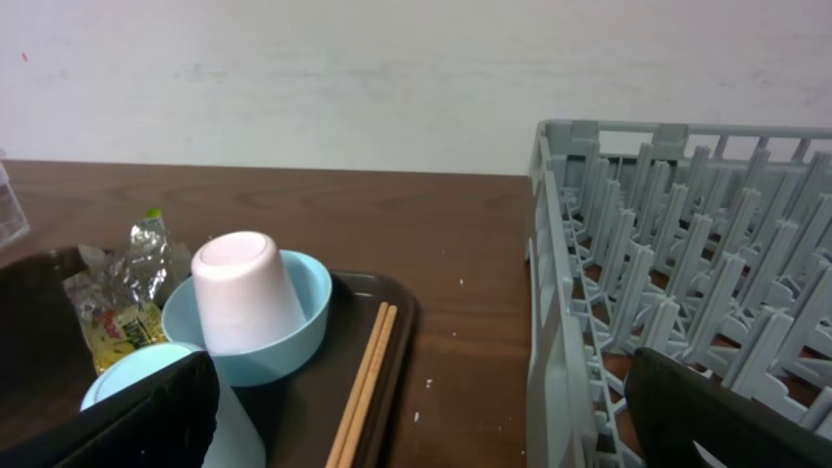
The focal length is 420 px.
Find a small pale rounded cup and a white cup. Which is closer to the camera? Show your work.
Small pale rounded cup: pixel (238, 433), depth ≈ 22.6 cm
White cup: pixel (247, 297), depth ≈ 27.5 cm
Comparison: 22.6 < 27.5
Closer: small pale rounded cup
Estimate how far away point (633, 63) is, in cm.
50.6
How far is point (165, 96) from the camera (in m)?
0.628
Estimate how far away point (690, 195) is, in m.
0.459
